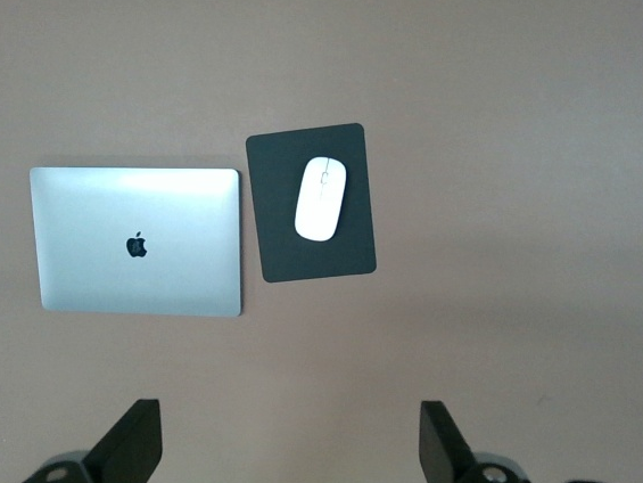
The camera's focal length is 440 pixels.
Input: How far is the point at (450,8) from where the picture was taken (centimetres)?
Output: Roughly 58 cm.
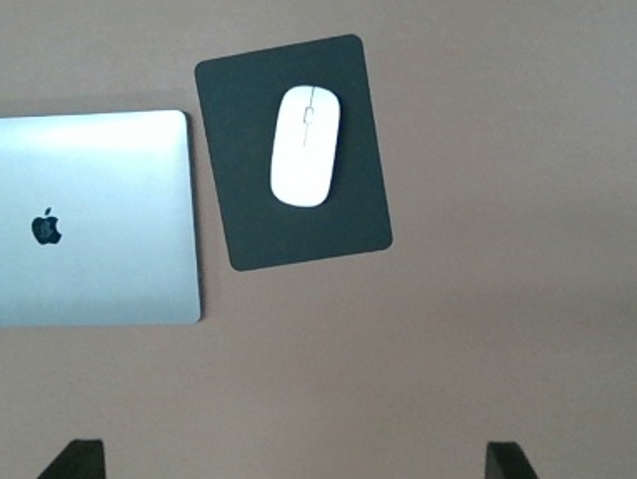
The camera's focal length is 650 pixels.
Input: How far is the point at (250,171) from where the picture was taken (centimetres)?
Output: Roughly 64 cm.
